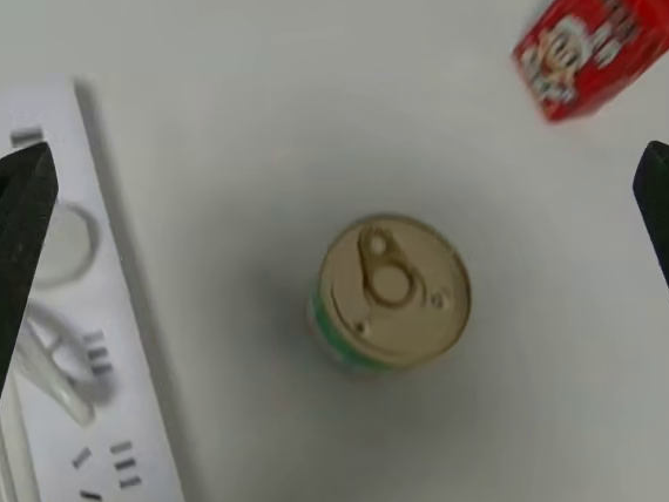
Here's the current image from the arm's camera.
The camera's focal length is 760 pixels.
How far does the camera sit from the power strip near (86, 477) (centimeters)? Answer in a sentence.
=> The camera sees the power strip near (86, 477) at a depth of 26.9 centimeters.
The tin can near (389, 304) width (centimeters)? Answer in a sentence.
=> A grasp on the tin can near (389, 304) requires a jaw opening of about 6.8 centimeters.
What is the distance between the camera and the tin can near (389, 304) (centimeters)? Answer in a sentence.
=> From where the picture was taken, the tin can near (389, 304) is about 31.6 centimeters away.
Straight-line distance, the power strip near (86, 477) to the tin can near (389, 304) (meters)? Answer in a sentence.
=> The vector from the power strip near (86, 477) to the tin can near (389, 304) has a length of 0.135 meters.
